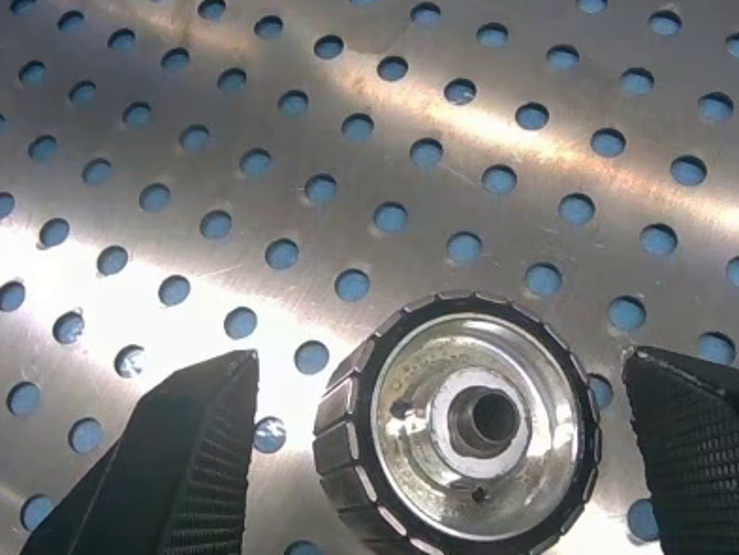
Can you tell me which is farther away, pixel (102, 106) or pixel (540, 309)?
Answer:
Pixel (102, 106).
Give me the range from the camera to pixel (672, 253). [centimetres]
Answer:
Close to 16.6 centimetres.
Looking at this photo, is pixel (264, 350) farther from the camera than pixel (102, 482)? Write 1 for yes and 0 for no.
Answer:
1
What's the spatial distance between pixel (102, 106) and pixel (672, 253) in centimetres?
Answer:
Looks like 14.3 centimetres.
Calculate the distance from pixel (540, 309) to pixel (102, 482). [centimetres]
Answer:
About 11.2 centimetres apart.
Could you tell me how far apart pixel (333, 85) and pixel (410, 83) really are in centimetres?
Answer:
That's roughly 1.9 centimetres.
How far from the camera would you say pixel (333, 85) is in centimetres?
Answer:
About 18.8 centimetres from the camera.
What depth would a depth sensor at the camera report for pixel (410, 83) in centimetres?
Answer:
Roughly 18.6 centimetres from the viewpoint.
